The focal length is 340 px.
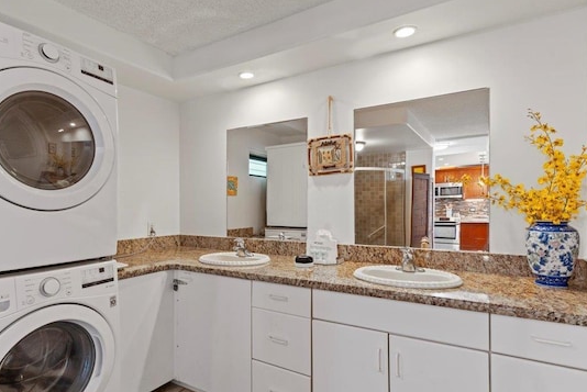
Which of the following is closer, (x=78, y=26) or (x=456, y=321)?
(x=456, y=321)

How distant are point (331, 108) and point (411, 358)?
5.13 feet

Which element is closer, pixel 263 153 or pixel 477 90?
pixel 477 90

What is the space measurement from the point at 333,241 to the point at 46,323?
1.50 meters

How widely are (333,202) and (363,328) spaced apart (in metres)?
0.95

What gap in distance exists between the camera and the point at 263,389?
1.82 meters

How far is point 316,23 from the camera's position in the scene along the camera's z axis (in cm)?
197

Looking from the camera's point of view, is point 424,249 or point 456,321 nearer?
point 456,321

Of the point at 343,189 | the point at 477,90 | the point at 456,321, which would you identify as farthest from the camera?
the point at 343,189

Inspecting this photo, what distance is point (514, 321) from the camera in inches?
50.5

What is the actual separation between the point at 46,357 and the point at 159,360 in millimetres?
831

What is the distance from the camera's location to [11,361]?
1.21 m

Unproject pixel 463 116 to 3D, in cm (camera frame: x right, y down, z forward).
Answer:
(93, -43, 197)

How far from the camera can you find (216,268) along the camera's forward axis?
6.53 ft

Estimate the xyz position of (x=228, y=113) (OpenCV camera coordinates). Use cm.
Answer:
(-54, -67, 278)

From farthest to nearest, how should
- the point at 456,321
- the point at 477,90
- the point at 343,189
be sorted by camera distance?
the point at 343,189 > the point at 477,90 > the point at 456,321

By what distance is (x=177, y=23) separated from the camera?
2.10 metres

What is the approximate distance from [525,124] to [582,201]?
45cm

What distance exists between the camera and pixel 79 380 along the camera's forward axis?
142cm

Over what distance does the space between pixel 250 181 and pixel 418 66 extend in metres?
1.39

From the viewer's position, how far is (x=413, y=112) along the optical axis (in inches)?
82.2

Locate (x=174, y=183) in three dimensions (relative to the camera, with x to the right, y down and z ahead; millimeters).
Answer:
(-1061, -105, 2988)

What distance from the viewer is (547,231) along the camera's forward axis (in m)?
1.53
